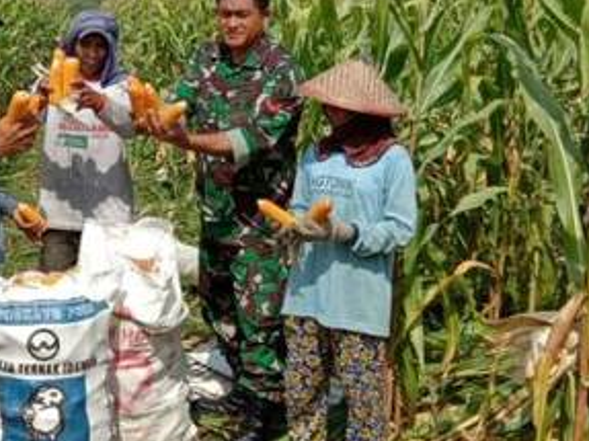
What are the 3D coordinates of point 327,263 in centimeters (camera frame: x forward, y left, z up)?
(348, -11, -14)

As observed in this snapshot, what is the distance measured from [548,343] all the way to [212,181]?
1.74m

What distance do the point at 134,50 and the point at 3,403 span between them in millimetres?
9697

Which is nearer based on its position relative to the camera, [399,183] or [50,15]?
[399,183]

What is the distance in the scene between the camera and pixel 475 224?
4.52 m

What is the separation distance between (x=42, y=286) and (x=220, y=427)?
4.24ft

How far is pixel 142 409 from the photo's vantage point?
372 cm

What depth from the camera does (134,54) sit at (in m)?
12.3

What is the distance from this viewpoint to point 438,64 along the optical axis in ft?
12.0

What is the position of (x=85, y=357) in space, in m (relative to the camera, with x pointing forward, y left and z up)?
(3.23, 0.68, -0.45)

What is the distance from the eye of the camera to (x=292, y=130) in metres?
3.89

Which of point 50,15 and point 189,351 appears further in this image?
point 50,15

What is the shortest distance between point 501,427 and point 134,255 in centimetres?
137

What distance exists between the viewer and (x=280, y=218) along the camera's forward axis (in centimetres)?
328

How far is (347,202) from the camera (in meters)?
3.41

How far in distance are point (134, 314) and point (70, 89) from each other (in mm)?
855

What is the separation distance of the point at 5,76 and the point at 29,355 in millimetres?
8106

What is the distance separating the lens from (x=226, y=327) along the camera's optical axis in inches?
164

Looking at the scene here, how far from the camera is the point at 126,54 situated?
12.8 meters

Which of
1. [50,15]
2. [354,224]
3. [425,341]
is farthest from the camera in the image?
[50,15]

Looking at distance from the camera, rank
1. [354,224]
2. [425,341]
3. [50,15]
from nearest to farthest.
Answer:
1. [354,224]
2. [425,341]
3. [50,15]

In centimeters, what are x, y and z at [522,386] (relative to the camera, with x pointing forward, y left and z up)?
(332, -70, -51)

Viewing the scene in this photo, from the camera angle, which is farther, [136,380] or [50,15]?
[50,15]
